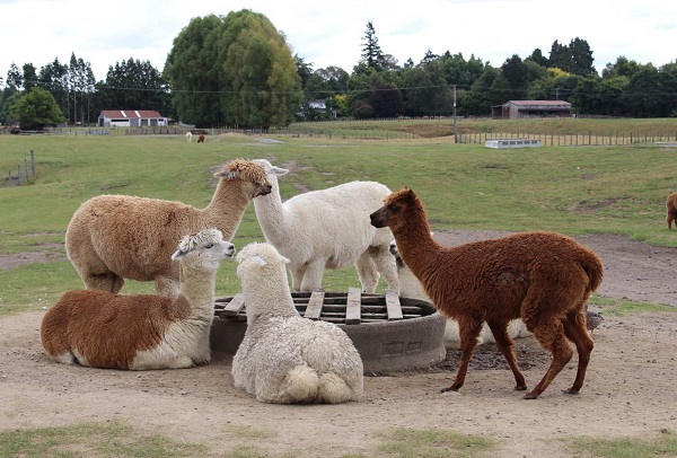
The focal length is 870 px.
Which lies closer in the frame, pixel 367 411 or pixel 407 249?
pixel 367 411

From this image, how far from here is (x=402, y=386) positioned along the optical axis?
8086 mm

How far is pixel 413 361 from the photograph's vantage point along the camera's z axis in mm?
8898

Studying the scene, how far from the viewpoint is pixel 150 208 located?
32.2 ft

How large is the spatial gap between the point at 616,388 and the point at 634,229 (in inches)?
635

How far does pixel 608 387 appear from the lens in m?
7.88

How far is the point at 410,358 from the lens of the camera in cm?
888

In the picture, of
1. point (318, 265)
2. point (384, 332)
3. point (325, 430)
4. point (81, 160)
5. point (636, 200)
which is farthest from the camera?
point (81, 160)

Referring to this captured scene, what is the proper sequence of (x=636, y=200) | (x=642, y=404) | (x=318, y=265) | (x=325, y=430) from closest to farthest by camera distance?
(x=325, y=430)
(x=642, y=404)
(x=318, y=265)
(x=636, y=200)

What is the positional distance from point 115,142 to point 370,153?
69.2 feet

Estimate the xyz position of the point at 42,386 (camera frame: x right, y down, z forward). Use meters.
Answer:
(-2.58, 1.37, 7.59)

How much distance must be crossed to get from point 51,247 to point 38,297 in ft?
26.2

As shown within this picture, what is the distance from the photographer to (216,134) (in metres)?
74.9

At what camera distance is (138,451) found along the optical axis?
5586mm

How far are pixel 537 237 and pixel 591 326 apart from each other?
2.87 m

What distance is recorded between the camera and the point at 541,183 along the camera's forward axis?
111 ft

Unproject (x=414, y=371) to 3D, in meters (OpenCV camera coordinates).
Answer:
(0.77, 1.45, 8.88)

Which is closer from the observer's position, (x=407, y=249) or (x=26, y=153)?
(x=407, y=249)

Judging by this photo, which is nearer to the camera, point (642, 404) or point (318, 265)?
point (642, 404)

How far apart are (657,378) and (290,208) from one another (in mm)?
4772

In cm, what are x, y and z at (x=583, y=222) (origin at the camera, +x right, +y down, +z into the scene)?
(706, -18, 2512)

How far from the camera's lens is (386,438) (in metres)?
5.82

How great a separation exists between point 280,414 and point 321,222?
4502 mm
